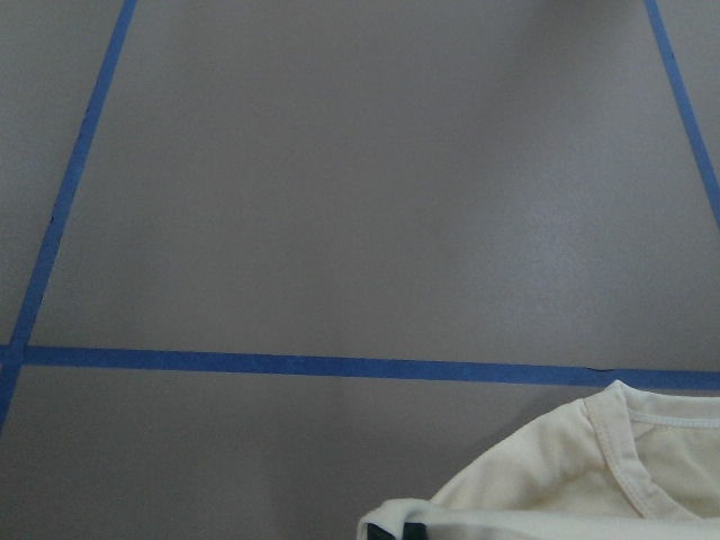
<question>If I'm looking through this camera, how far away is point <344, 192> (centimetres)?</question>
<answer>32 cm</answer>
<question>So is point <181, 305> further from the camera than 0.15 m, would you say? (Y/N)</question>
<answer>Y</answer>
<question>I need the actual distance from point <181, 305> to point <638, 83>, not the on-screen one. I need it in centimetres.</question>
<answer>34 cm</answer>
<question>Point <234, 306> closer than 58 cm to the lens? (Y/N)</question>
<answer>Y</answer>
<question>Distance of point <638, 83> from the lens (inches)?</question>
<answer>14 in</answer>
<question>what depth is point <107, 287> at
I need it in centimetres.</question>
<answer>29 cm</answer>
